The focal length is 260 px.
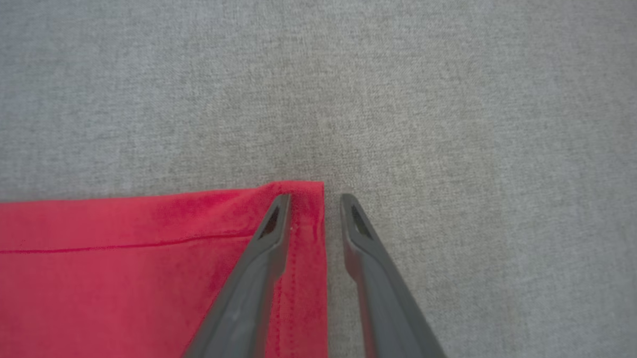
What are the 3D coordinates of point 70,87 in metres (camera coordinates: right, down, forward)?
(-0.107, -0.039, 0.109)

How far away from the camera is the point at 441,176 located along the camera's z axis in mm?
108

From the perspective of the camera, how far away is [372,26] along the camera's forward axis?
0.12 meters

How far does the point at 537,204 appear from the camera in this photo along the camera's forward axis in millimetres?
109

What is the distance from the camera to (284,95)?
11.1 cm

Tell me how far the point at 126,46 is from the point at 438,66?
0.14m

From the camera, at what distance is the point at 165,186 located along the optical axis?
10.2cm

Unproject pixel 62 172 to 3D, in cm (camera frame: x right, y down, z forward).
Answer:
(-10.2, -0.2, 10.2)

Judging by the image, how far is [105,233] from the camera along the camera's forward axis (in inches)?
3.68

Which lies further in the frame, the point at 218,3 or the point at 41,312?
the point at 218,3

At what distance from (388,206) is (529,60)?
103 mm

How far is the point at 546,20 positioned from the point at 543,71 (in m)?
0.03

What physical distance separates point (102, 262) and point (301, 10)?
0.13 metres

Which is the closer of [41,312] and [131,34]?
[41,312]

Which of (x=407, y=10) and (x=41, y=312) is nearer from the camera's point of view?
(x=41, y=312)

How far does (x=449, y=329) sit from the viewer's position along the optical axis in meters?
0.10

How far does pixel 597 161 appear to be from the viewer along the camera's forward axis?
4.51 inches

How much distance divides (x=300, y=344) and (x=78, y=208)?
0.310 ft

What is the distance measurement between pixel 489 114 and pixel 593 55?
0.08 metres

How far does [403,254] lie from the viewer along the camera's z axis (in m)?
0.10

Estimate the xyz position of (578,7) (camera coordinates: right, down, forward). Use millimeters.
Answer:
(143, -95, 131)
